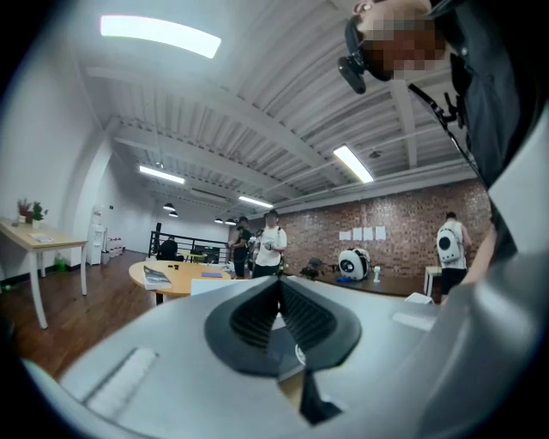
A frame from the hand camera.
<question>which one is more distant the spot at pixel (x=305, y=135) or the spot at pixel (x=216, y=209)
[A] the spot at pixel (x=305, y=135)
[B] the spot at pixel (x=216, y=209)</question>
<answer>B</answer>
<question>depth from camera for the spot at pixel (x=319, y=150)
[A] 0.49 meters
[B] 2.23 meters
[C] 1.04 meters
[D] 0.23 meters</question>
<answer>B</answer>
<question>Work out how far the spot at pixel (x=159, y=185) is from the camera's viewpoint.
[A] 1.71 meters
[B] 0.82 meters
[C] 7.51 meters
[D] 3.58 meters</question>
<answer>D</answer>
<question>Work out how far the spot at pixel (x=386, y=190) is from the camera's viewpoint.
[A] 2.30 meters
[B] 3.98 meters
[C] 6.87 meters</question>
<answer>A</answer>
<question>Distance of the spot at pixel (x=305, y=271) from the lens?
[A] 1.37 meters
[B] 3.12 meters
[C] 2.07 meters</question>
<answer>B</answer>
<question>Distance of the spot at pixel (x=355, y=210) from the lens?
[A] 2.84 meters
[B] 1.65 meters
[C] 4.87 meters</question>
<answer>A</answer>
